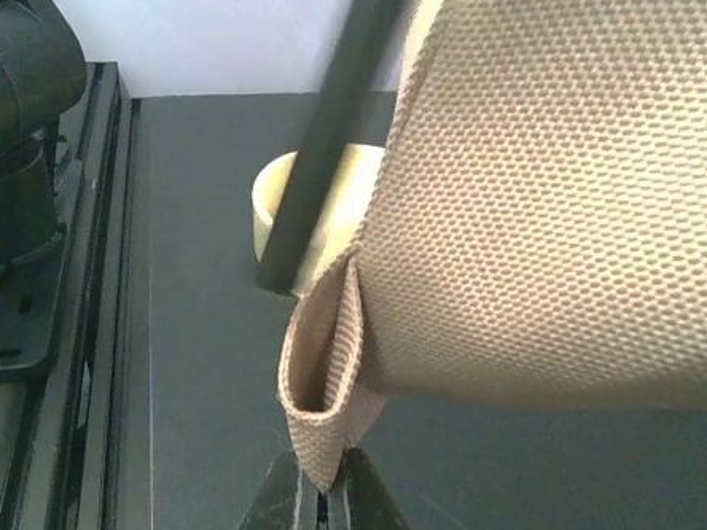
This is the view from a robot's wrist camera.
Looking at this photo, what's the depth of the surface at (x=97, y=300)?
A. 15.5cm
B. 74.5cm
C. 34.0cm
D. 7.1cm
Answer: C
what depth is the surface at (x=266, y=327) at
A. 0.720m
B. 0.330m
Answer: B
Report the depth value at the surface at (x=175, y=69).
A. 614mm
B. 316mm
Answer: A
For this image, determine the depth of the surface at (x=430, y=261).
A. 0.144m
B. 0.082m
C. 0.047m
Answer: B
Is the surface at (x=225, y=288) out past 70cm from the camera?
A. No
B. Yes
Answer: A
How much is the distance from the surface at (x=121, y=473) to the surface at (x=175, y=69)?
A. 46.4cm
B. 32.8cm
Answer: A
